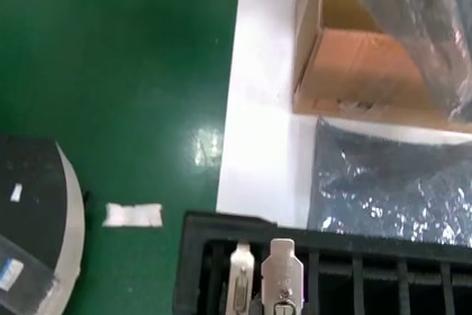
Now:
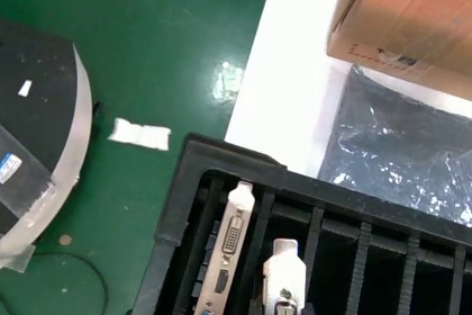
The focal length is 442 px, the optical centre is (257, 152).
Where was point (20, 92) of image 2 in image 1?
[12, 198]
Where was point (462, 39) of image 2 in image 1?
[406, 80]
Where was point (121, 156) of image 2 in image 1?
[118, 240]
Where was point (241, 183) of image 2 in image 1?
[239, 245]
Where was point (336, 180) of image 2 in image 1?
[324, 225]
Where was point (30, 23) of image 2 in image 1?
[10, 129]
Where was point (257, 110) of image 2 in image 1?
[241, 175]
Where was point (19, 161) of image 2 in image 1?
[21, 265]
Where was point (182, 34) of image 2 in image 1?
[156, 112]
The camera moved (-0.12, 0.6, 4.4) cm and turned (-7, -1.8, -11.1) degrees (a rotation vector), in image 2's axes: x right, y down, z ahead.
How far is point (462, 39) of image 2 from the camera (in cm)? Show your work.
Match in image 1: (406, 80)
Lens distortion: small
Corrected for the turn = (406, 80) rotated by (7, 1.8, 11.1) degrees = (442, 55)
Shift in x = 442 - 462 = -20 px
Pixels from centre = 442 - 257 = 185 px
Depth = (focal length * move right - pixels from centre * move ahead) / shift = (442 * (-0.12) - 185 * 4.4) / (-20) = (-53.04 - 814) / (-20) = -867.04 / (-20) = 43.4 cm
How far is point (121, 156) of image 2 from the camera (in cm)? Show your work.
Match in image 1: (118, 240)
Lens distortion: small
Corrected for the turn = (118, 240) rotated by (7, 1.8, 11.1) degrees = (126, 158)
Shift in x = 126 - 121 = 5 px, too small to triangulate
Depth ~ 113.8 cm
